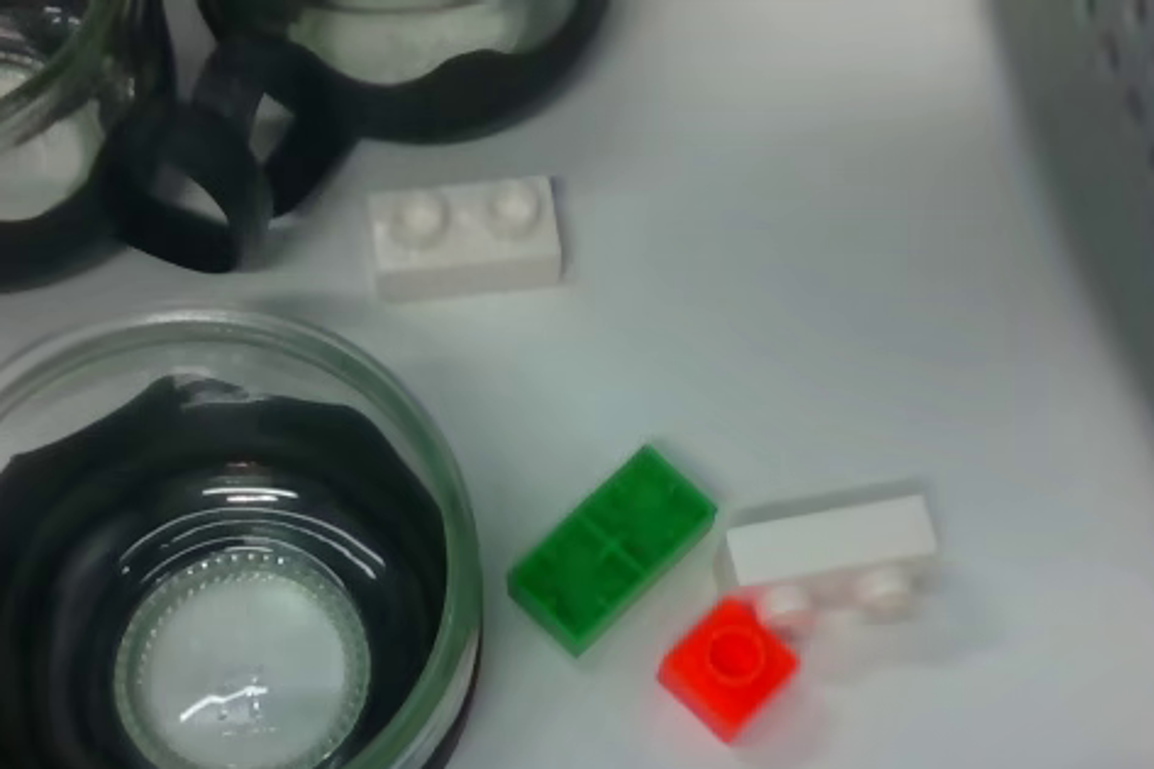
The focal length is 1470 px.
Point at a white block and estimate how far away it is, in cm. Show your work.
Location: (476, 238)
Endpoints: (375, 249), (557, 230)
Size in the image = sqrt((557 - 375)^2 + (249 - 230)^2) = 183 px
Real size: about 3.2 cm
Depth = focal length * real size / size in the image = 1470 * 3.2 / 183 = 25.7 cm
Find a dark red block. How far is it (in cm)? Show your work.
Location: (730, 665)
Endpoints: (690, 706), (767, 629)
Size in the image = sqrt((767 - 690)^2 + (706 - 629)^2) = 109 px
Real size: about 1.7 cm
Depth = focal length * real size / size in the image = 1470 * 1.7 / 109 = 22.9 cm
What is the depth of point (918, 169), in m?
0.271
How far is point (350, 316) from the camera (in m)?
0.257
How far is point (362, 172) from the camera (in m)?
0.264
